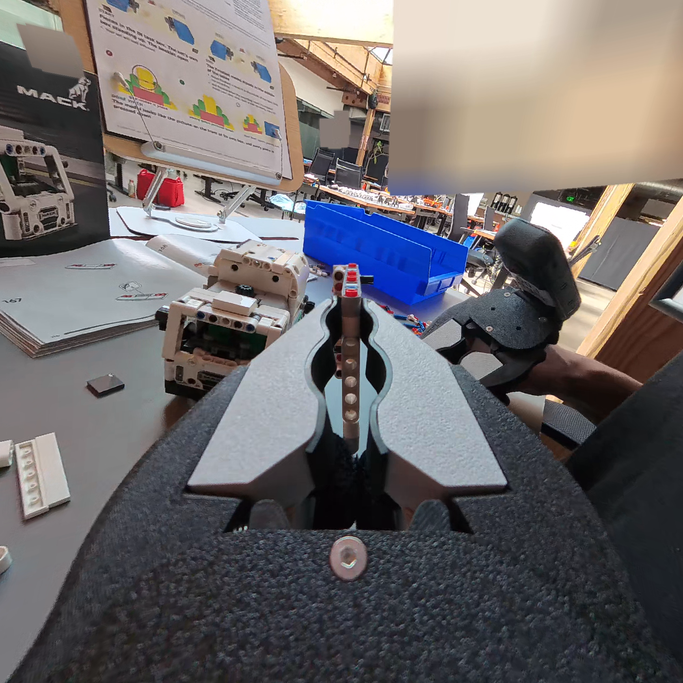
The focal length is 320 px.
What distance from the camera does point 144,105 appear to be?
1.443 feet

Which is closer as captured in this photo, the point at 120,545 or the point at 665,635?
the point at 120,545

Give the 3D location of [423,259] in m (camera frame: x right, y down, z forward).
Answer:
(0.134, -0.134, 0.502)

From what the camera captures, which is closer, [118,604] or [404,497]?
[118,604]

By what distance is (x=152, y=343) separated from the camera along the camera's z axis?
28.4 centimetres

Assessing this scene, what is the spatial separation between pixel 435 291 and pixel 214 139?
44.0 cm

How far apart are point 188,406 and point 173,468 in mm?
179

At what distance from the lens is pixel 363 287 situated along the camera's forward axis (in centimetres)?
57.3

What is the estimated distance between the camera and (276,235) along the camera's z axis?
2.416ft

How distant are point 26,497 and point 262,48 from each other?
719mm

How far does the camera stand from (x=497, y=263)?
11.537ft

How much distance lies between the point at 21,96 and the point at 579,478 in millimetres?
595

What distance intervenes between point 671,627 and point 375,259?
1.674ft

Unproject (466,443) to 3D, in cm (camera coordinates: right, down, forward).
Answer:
(2.9, 2.3, 7.2)

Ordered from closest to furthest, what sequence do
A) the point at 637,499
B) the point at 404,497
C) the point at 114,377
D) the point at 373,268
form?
the point at 404,497
the point at 637,499
the point at 114,377
the point at 373,268

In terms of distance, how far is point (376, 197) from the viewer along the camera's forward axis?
3698 millimetres

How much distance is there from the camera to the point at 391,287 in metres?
0.558

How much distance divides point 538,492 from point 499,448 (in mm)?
11

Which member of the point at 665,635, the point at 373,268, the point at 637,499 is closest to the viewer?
the point at 665,635

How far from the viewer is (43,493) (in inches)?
6.31

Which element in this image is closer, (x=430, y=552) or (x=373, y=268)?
(x=430, y=552)

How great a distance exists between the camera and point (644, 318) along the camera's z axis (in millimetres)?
648

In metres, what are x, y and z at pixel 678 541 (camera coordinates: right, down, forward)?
(0.165, 0.097, 0.149)
